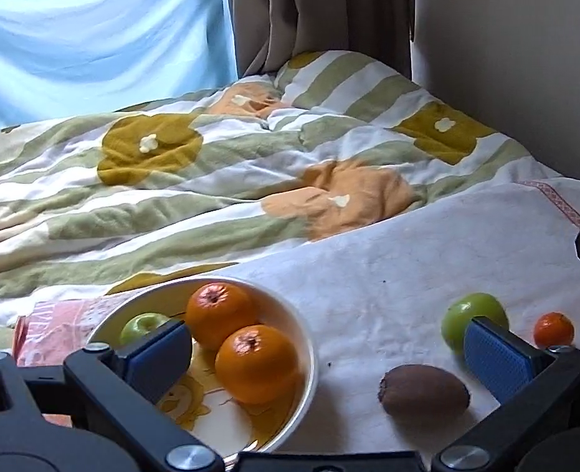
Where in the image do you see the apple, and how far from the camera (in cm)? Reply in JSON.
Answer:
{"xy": [475, 303], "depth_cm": 35.2}

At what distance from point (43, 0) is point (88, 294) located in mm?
1074

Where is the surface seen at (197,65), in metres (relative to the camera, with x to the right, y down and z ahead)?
(-0.333, -0.593, 1.534)

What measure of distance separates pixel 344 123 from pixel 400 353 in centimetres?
73.7

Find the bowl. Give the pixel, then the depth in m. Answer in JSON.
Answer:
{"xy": [308, 347], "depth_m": 0.352}

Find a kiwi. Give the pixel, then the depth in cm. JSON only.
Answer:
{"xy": [422, 388], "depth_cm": 31.1}

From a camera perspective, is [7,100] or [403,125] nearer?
[403,125]

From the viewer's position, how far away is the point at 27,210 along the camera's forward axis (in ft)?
2.944

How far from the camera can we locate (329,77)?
1.232m

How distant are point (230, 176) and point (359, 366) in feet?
2.072

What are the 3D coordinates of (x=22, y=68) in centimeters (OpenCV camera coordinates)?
(-90.7, -54.4, 129.5)

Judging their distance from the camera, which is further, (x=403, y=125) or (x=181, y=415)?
(x=403, y=125)

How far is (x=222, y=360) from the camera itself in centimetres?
33.0

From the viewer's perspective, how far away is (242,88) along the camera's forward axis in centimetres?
130.6

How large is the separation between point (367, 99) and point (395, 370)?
97.4cm

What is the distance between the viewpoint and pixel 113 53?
4.593 feet

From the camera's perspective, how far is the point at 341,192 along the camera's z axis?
0.890 m

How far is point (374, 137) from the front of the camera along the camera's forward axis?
3.233 ft

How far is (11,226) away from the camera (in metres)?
0.868

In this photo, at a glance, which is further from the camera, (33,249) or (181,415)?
(33,249)
